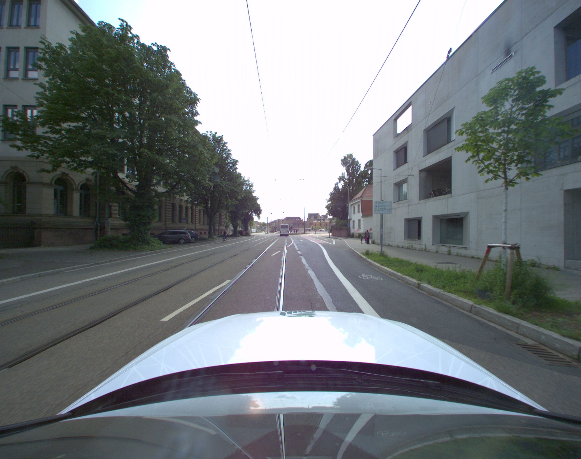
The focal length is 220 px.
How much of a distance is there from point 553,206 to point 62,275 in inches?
743

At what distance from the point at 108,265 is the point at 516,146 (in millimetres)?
14331

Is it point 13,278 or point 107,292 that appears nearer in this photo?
point 107,292

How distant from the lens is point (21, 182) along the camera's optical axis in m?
16.5

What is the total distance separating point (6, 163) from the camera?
621 inches

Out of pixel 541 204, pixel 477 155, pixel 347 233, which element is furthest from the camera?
pixel 347 233

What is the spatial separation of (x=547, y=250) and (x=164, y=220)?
3577 cm

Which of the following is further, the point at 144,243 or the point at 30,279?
the point at 144,243

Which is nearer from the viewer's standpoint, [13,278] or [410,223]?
[13,278]

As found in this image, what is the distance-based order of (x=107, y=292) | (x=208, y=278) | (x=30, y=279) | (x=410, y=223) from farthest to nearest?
(x=410, y=223) → (x=30, y=279) → (x=208, y=278) → (x=107, y=292)

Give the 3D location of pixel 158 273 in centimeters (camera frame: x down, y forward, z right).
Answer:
(157, 753, -473)

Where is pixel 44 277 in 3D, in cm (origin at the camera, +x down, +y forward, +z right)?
(172, 771, -886)

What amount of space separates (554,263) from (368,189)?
3747cm

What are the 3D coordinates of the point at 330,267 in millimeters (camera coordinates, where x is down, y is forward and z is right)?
(1657, 9356, 1561)

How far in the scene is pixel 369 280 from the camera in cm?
706

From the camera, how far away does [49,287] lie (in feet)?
19.4

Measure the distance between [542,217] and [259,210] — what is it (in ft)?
181

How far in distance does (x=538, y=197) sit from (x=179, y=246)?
80.7ft

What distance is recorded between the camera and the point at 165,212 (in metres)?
30.4

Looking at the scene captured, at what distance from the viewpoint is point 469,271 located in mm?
5649

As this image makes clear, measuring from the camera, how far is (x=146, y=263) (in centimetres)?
999

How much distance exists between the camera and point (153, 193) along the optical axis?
59.5ft

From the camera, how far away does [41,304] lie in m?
4.54
